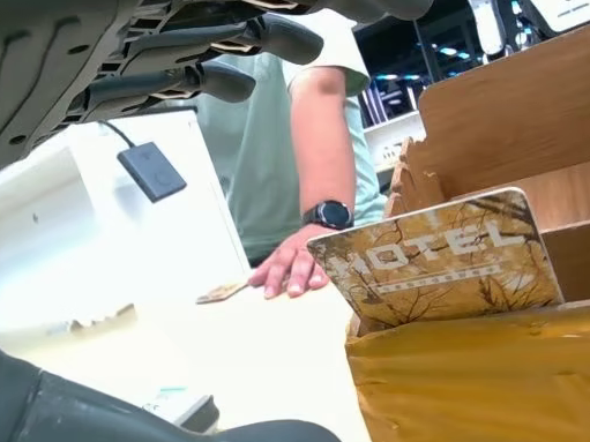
Query: Of the two, the surface at column 505, row 68 and the surface at column 579, row 380, which one is farther back?
Result: Of the surface at column 505, row 68 and the surface at column 579, row 380, the more distant from the viewpoint is the surface at column 505, row 68.
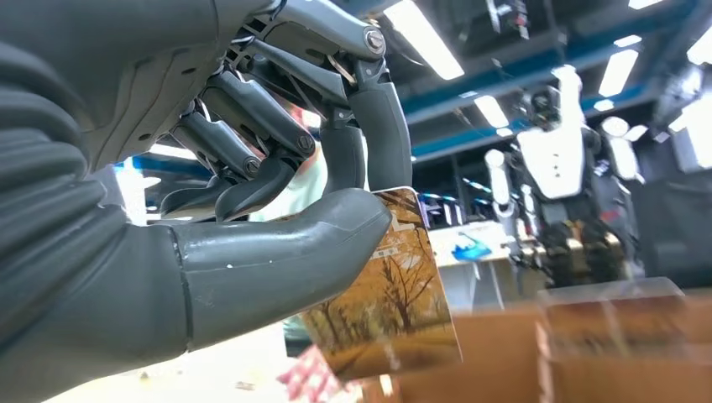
Query: Of the two, the surface at column 586, row 301 and the surface at column 509, row 338, which one is farther back?
Result: Of the surface at column 586, row 301 and the surface at column 509, row 338, the more distant from the viewpoint is the surface at column 509, row 338.
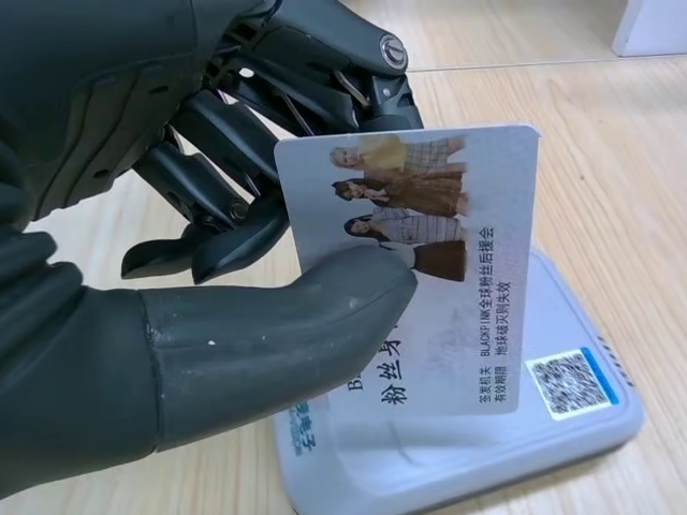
Query: Of the two, the surface at column 142, row 199 and the surface at column 536, row 315, which one is farther back?
Result: Of the surface at column 142, row 199 and the surface at column 536, row 315, the more distant from the viewpoint is the surface at column 142, row 199.
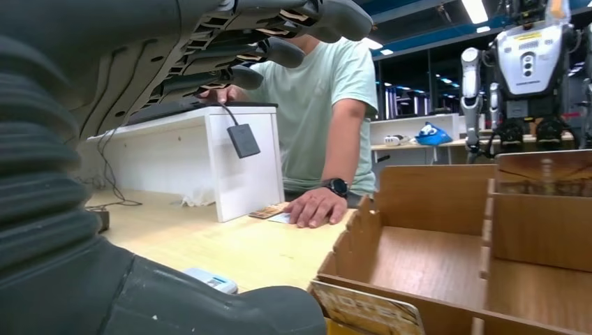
Query: Of the two, the surface at column 546, row 155 and the surface at column 549, row 88, which one is farther back?
Result: Of the surface at column 546, row 155 and the surface at column 549, row 88, the more distant from the viewpoint is the surface at column 549, row 88.
